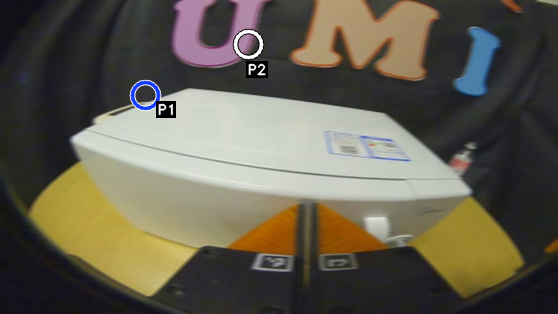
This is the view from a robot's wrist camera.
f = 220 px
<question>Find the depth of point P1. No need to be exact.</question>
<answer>Approximately 56 cm.</answer>
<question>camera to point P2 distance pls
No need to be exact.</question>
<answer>Approximately 45 cm.</answer>
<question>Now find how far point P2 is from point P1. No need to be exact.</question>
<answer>Approximately 39 cm.</answer>
